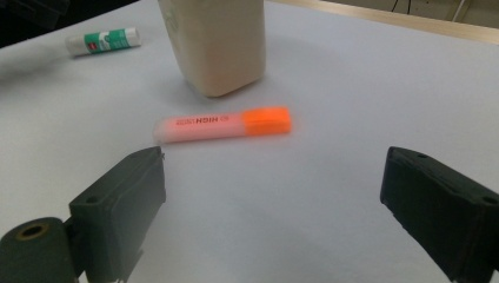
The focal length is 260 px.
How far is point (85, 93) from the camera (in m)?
0.30
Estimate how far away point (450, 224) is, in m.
0.07
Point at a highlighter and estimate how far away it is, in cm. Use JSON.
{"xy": [221, 124], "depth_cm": 21.9}
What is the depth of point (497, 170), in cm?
17.8
